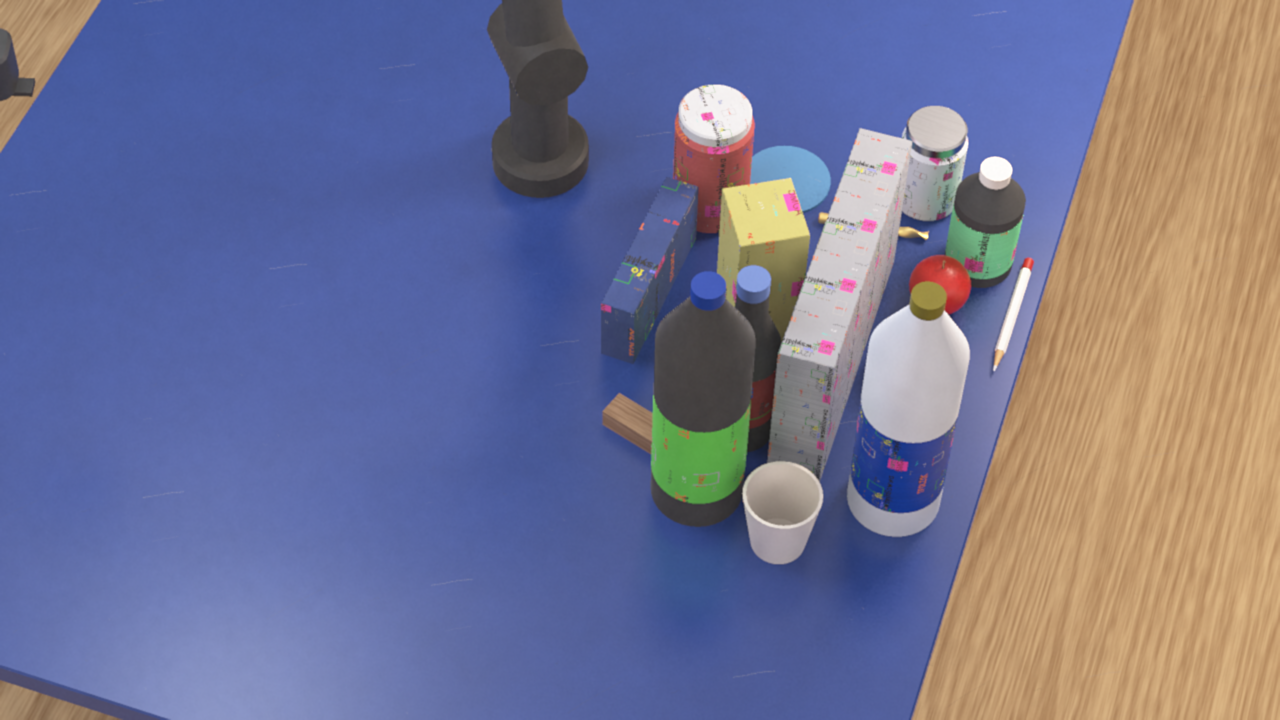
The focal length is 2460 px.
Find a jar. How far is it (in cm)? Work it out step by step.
Location: (713, 147)
Opposite edges: (674, 157), (751, 160)
Size in the image = √((751 - 674)² + (160 - 157)²) = 77 px
Actual size ≈ 7.6 cm
Distance from the camera = focal length × actual size / size in the image = 2460 × 7.6 / 77 = 242.8 cm
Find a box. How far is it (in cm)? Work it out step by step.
Location: (649, 270)
Opposite edges: (606, 354), (691, 184)
Size in the image = √((691 - 606)² + (354 - 184)²) = 190 px
Actual size ≈ 19.3 cm
Distance from the camera = focal length × actual size / size in the image = 2460 × 19.3 / 190 = 249.9 cm
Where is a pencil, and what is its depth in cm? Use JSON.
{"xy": [1013, 310], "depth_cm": 245.7}
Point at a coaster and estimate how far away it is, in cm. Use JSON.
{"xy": [795, 167], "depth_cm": 257.3}
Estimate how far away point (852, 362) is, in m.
2.350
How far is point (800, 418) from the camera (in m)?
2.271
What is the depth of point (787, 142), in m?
2.599
